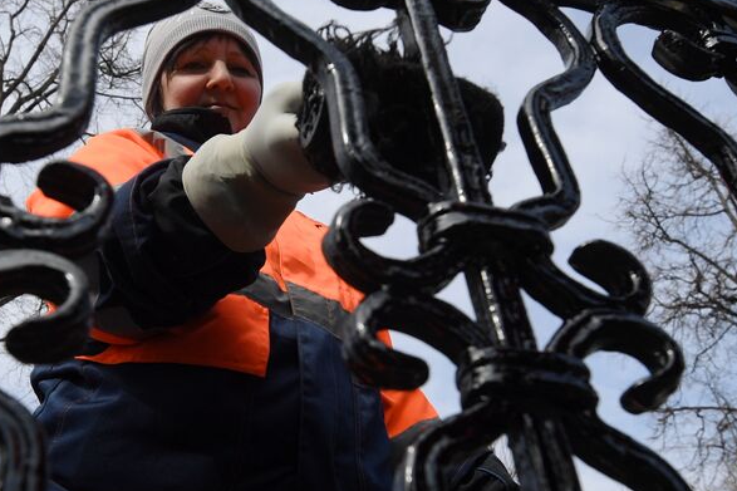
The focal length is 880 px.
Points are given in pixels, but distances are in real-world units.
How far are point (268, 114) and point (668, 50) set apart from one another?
70cm

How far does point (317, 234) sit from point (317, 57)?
5.28 feet

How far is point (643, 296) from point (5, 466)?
628mm

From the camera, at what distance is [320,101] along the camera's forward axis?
1027mm

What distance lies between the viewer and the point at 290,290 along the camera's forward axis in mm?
2088

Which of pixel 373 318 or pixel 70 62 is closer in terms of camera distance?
pixel 373 318

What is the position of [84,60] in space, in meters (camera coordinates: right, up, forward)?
(-0.29, 0.19, 0.90)

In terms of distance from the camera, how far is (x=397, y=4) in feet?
4.06

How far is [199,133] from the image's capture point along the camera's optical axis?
225cm

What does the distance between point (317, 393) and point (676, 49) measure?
90 centimetres

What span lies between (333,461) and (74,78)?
1.03 meters

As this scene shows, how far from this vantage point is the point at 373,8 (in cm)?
127

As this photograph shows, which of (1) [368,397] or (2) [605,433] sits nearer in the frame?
(2) [605,433]

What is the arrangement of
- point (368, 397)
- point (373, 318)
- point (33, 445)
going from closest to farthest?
point (33, 445) → point (373, 318) → point (368, 397)

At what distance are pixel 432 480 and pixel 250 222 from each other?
2.61 feet

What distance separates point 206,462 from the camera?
1.59m

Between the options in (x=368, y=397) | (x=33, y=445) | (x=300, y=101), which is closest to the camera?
(x=33, y=445)

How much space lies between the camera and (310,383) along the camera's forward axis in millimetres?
1785

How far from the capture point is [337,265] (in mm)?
810

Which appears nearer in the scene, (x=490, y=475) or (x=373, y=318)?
(x=373, y=318)

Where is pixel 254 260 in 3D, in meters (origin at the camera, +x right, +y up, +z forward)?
(-0.21, -0.03, 1.54)

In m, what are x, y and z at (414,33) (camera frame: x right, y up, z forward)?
(0.05, 0.27, 1.17)

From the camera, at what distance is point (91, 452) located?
159 centimetres
